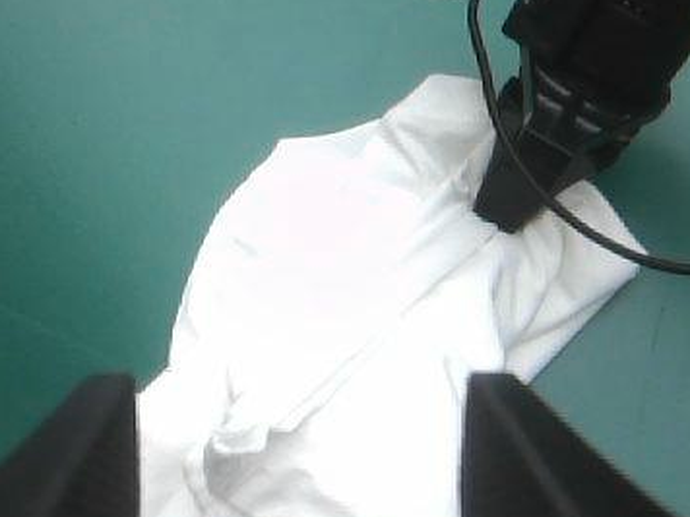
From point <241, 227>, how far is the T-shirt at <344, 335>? Roughly 7.7 cm.
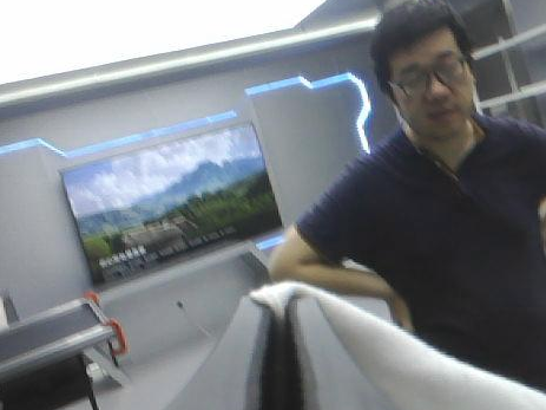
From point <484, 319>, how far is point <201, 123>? Roughly 327.5 cm.
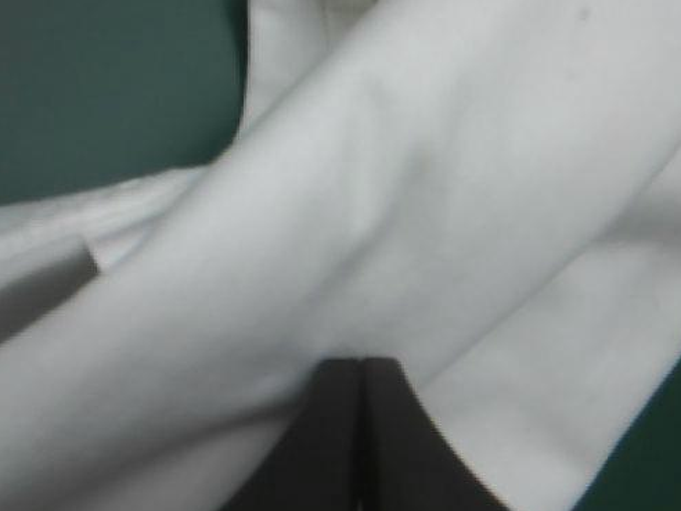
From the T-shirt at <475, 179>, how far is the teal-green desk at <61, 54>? Roughly 7.4 cm.
